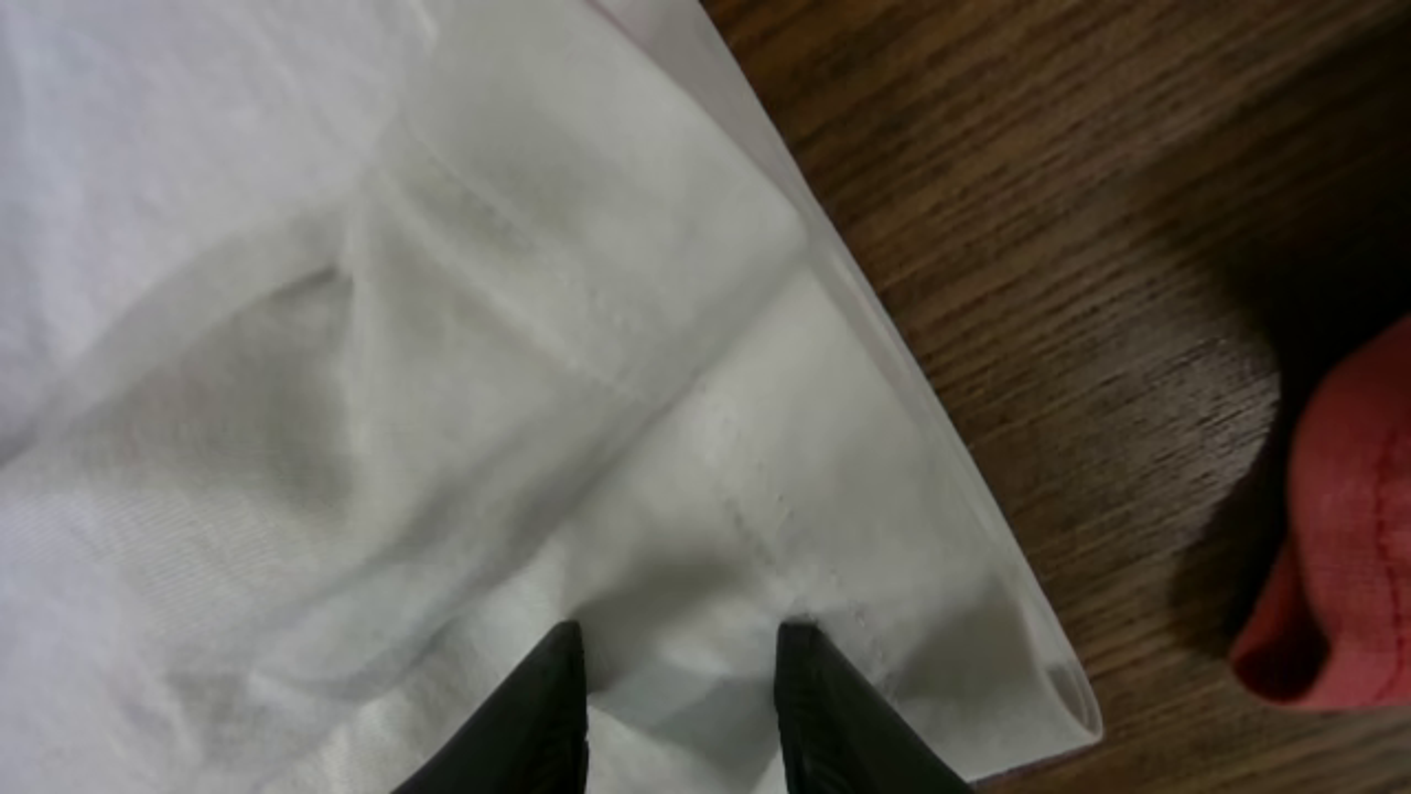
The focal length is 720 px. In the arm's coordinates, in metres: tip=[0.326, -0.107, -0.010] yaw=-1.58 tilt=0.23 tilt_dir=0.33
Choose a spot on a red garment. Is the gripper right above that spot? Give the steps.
Red garment: pixel (1319, 658)
Spot straight below the gripper: (698, 651)
Gap right in the picture ~ 0.071 m
Gap up in the picture ~ 0.009 m
Picture right, in the arm's axes = (cos(yaw), sin(yaw)) = (cos(-1.58), sin(-1.58)) = (-0.009, -1.000)
Picture up, in the arm's axes = (-sin(yaw), cos(yaw)) = (1.000, -0.009)
Move = gap right * picture right + gap up * picture up = 0.071 * (-0.009, -1.000) + 0.009 * (1.000, -0.009) = (0.008, -0.071) m
New position = tip + move = (0.326, -0.107) + (0.008, -0.071) = (0.334, -0.178) m
Length of the move = sqrt(0.008**2 + (-0.071)**2) = 0.071 m
Lined up (within 0.02 m)? 0.071 >= 0.02, so no
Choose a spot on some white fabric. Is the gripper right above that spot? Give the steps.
White fabric: pixel (521, 398)
Spot straight below the gripper: (698, 651)
Gap right in the picture ~ -0.022 m
Gap up in the picture ~ 0.035 m
Picture right, in the arm's axes = (cos(yaw), sin(yaw)) = (cos(-1.58), sin(-1.58)) = (-0.009, -1.000)
Picture up, in the arm's axes = (-sin(yaw), cos(yaw)) = (1.000, -0.009)
Move = gap right * picture right + gap up * picture up = -0.022 * (-0.009, -1.000) + 0.035 * (1.000, -0.009) = (0.035, 0.022) m
New position = tip + move = (0.326, -0.107) + (0.035, 0.022) = (0.361, -0.085) m
Length of the move = sqrt(0.035**2 + 0.022**2) = 0.041 m
Lined up (within 0.02 m)? 0.041 >= 0.02, so no
